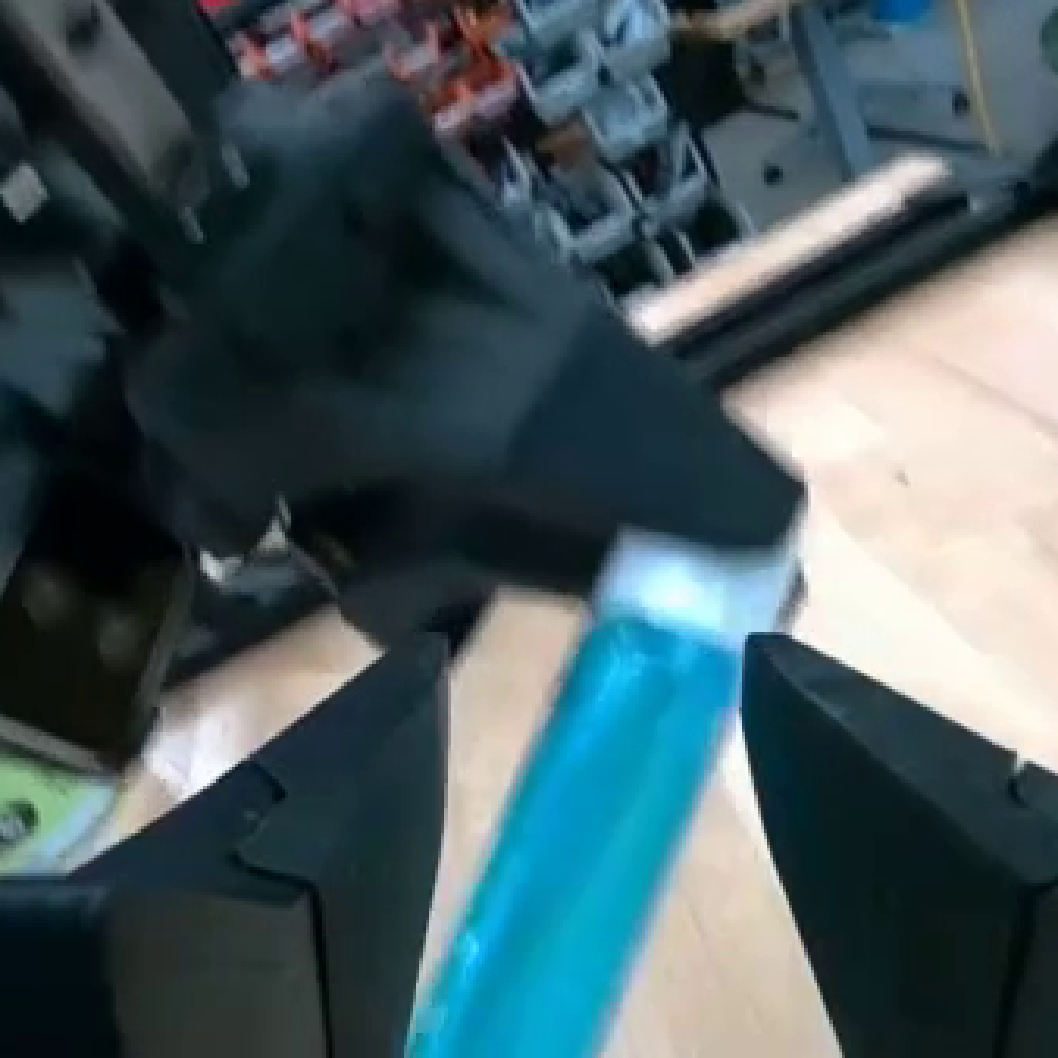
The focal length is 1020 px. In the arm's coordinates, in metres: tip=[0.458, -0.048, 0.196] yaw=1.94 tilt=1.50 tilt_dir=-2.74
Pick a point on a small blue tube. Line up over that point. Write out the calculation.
Small blue tube: pixel (524, 996)
Going straight down, the gripper lands at: (644, 756)
Gap right in the image: about -0.023 m
Gap up in the image: about -0.014 m
Image right, in the arm's axes = (cos(yaw), sin(yaw)) = (cos(1.94), sin(1.94)) = (-0.361, 0.933)
Image up, in the arm's axes = (-sin(yaw), cos(yaw)) = (-0.933, -0.361)
Move = gap right * image right + gap up * image up = -0.023 * (-0.361, 0.933) + (-0.014) * (-0.933, -0.361) = (0.021, -0.016) m
New position = tip + move = (0.458, -0.048) + (0.021, -0.016) = (0.479, -0.064) m
Length of the move = sqrt(0.021^2 + (-0.016)^2) = 0.026 m
Lined up before the move (within 0.02 m)? 0.026 >= 0.02, so no
